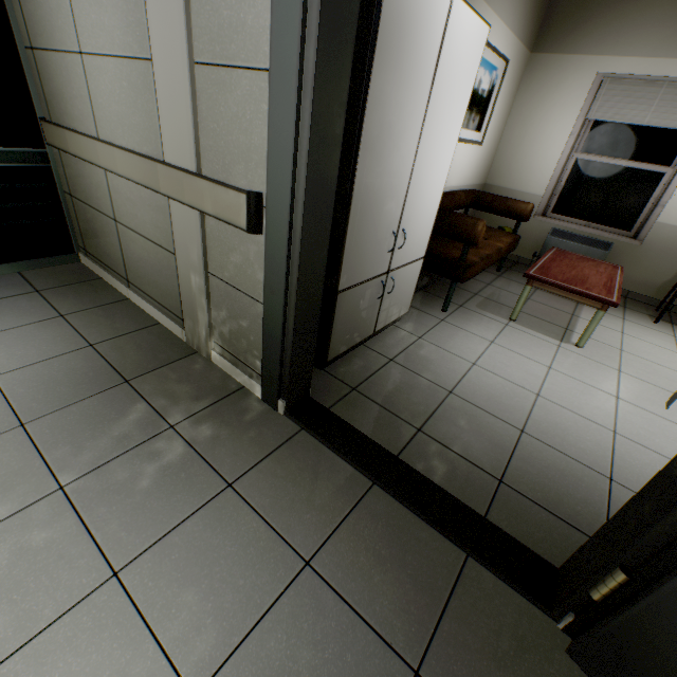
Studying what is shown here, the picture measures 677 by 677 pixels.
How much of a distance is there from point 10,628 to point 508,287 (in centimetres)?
495

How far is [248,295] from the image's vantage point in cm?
184

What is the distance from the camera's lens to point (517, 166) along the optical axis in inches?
198

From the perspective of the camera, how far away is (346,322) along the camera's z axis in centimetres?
230

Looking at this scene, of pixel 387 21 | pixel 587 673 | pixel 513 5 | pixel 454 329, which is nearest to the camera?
pixel 587 673

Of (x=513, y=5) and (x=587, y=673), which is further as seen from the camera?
(x=513, y=5)

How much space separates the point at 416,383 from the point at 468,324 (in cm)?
126

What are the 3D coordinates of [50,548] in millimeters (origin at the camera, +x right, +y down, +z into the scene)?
(-1094, 797, 1285)

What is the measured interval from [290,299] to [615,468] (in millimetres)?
2169

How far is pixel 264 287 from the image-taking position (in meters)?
1.68

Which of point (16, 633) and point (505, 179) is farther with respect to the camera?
point (505, 179)

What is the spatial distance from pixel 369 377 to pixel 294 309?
1.00 metres

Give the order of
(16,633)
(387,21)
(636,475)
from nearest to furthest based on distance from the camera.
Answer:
(16,633)
(387,21)
(636,475)

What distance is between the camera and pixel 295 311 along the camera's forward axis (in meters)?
1.65

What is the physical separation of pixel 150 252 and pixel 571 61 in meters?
5.51

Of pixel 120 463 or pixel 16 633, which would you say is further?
pixel 120 463

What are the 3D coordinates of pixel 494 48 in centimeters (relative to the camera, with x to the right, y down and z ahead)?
(166, -308, 359)

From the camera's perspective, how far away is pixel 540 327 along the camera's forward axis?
139 inches

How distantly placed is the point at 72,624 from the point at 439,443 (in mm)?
1750

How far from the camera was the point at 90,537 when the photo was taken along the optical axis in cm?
133

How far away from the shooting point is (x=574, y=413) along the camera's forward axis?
7.96 feet

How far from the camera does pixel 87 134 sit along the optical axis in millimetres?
2248

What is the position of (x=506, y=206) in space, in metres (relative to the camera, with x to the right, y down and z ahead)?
(2.24, -1.76, 4.52)
